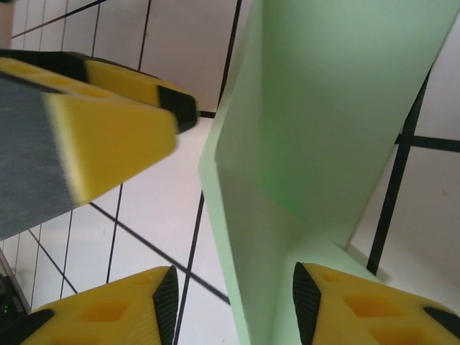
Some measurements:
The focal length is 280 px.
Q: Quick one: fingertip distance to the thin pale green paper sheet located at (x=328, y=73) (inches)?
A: 4
